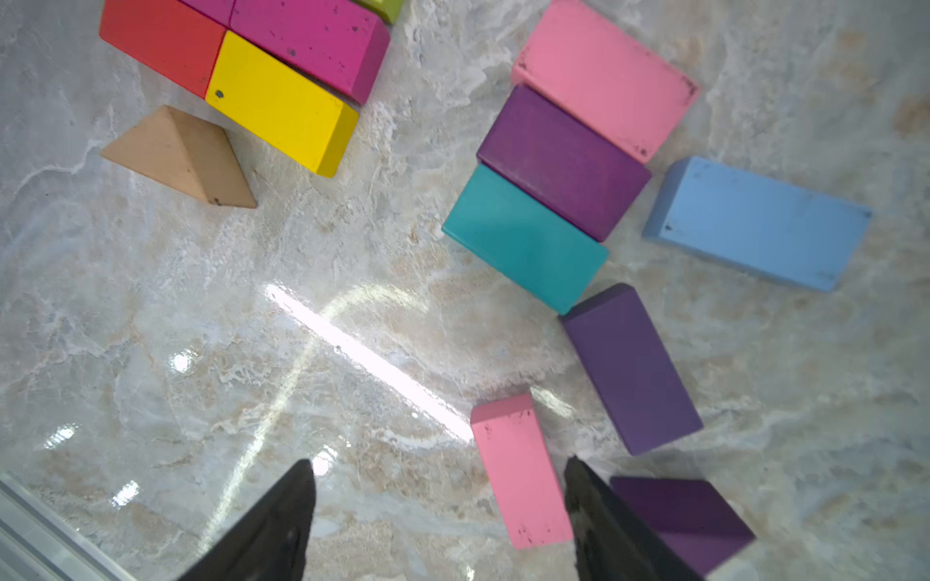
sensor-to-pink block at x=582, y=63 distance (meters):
0.119
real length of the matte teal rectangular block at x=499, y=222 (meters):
0.061
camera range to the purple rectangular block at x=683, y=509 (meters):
0.133
